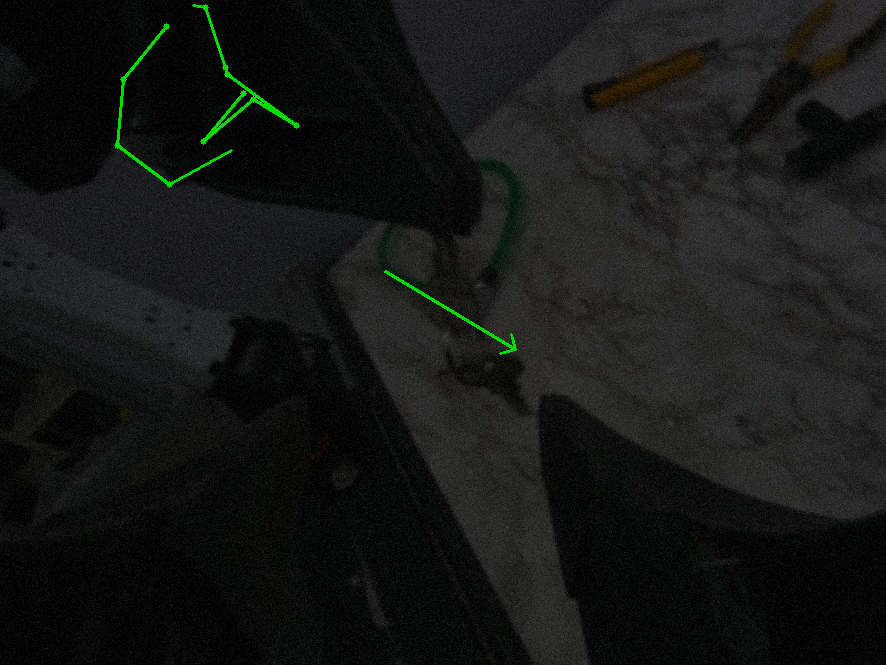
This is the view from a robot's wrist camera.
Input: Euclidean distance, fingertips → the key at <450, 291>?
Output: About 3 centimetres.
